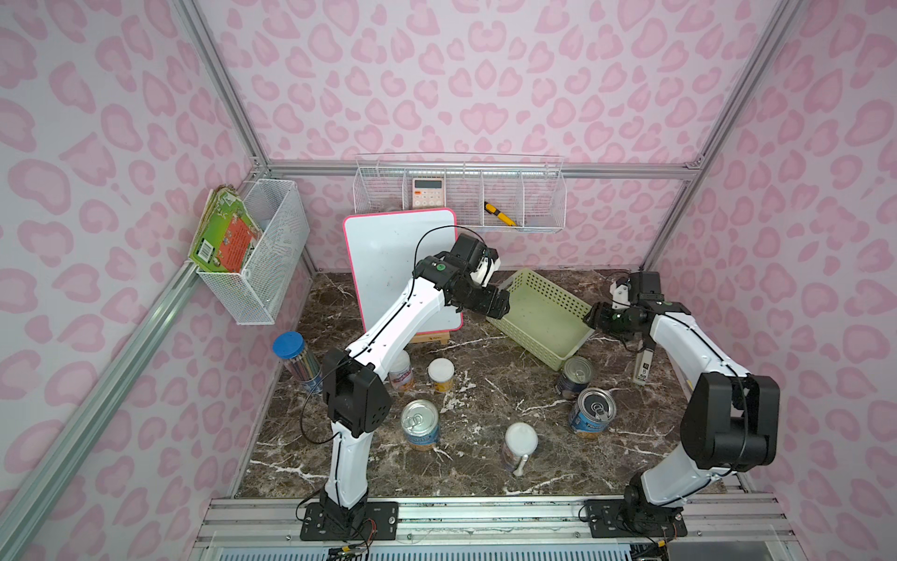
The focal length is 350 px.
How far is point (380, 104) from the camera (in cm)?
86.6
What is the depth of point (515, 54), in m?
0.786
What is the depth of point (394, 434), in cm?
87.6
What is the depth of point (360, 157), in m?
0.963
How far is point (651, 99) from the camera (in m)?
0.861
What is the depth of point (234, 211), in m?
0.764
